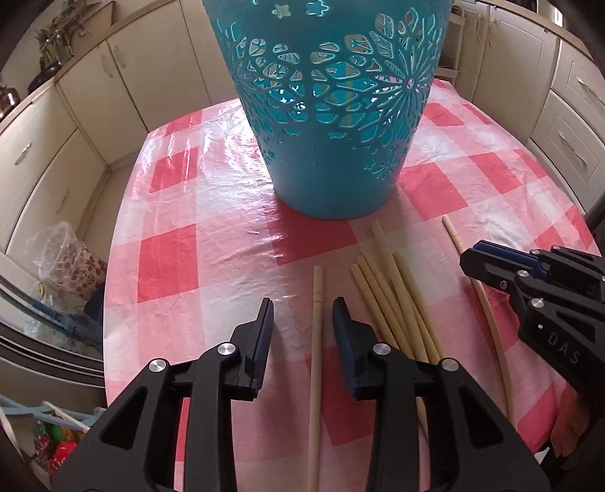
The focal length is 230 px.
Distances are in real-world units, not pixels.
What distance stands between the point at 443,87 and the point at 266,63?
15.91 inches

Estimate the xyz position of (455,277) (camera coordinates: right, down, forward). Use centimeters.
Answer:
(10.3, 2.1, 13.0)

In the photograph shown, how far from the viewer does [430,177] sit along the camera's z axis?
0.582ft

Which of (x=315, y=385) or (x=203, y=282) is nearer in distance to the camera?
(x=315, y=385)

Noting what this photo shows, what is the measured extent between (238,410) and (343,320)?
0.257 feet

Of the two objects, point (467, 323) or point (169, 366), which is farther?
point (467, 323)

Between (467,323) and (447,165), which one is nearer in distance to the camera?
(467,323)

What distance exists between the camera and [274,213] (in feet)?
0.55

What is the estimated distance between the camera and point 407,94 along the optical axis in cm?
8.0

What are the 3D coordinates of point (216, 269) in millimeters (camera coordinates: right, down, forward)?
(-57, 16, 149)

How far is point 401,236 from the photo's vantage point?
5.94 inches

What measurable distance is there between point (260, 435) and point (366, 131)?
0.16m

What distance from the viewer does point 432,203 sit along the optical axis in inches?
6.42

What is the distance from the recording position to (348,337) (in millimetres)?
86

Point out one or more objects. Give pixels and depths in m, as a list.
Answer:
- teal basket (333, 125): 0.092 m
- lone chopstick (317, 341): 0.120 m

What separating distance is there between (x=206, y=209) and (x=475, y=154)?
0.922ft

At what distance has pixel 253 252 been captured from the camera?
0.503 ft

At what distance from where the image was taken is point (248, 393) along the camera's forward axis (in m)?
0.07
